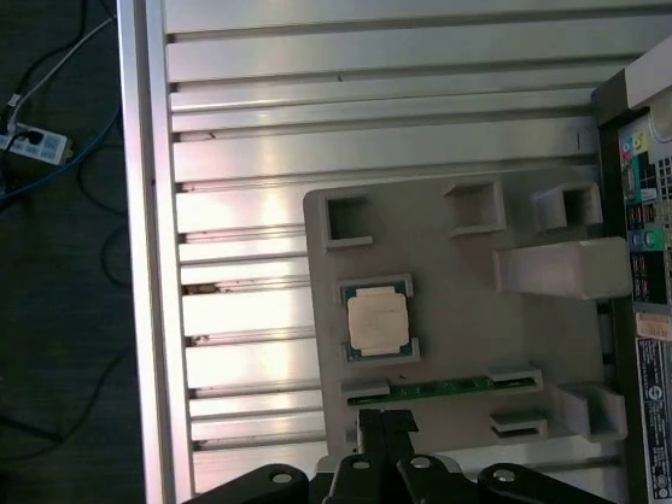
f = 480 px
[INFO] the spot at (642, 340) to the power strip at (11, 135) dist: 1349 millimeters
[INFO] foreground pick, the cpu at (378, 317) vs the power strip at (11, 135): the cpu
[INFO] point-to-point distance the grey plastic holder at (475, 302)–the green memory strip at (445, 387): 68 millimeters
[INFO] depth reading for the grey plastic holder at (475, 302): 361 millimeters
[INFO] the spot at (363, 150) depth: 372 millimeters
